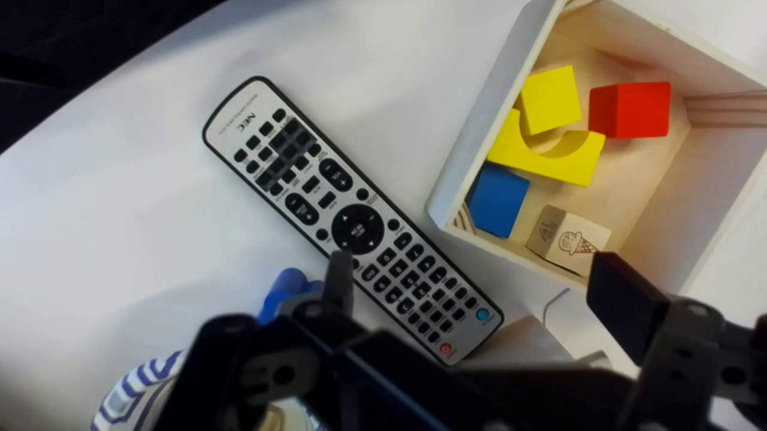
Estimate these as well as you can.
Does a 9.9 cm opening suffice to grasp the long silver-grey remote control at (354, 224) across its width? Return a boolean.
true
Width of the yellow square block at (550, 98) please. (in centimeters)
3.2 cm
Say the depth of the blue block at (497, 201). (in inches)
10.1 in
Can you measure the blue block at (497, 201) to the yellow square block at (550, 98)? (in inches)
2.5 in
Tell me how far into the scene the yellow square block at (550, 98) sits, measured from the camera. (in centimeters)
23.3 cm
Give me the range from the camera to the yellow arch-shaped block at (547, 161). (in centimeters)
24.0 cm
